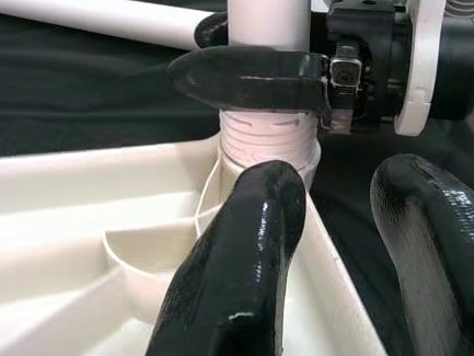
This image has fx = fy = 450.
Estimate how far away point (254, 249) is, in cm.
6.5
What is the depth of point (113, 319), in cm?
16.7
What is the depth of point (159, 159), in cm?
22.2
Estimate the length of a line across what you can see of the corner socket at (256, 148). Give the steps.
Real size ≈ 4.9 cm
Endpoints: (219, 147), (319, 151)
Size in the image = √((319 - 219)² + (151 - 147)²) = 100 px
